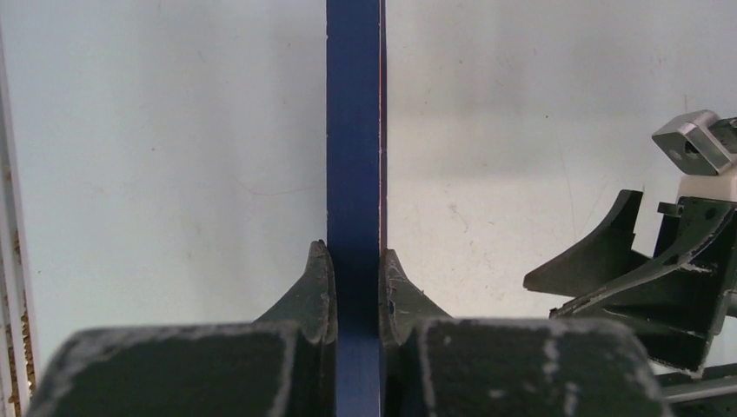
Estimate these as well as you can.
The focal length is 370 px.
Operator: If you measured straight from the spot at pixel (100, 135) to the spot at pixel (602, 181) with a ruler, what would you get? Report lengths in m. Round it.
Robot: 0.64 m or so.
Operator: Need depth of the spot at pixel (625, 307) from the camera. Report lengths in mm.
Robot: 235 mm.
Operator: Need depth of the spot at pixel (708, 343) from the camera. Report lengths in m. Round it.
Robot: 0.22 m from the camera.
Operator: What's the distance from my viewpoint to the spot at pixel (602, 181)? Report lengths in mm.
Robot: I'd estimate 515 mm.
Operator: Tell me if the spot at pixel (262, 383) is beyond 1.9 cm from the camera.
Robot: Yes.
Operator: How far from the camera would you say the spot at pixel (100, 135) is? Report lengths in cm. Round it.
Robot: 42 cm or so.
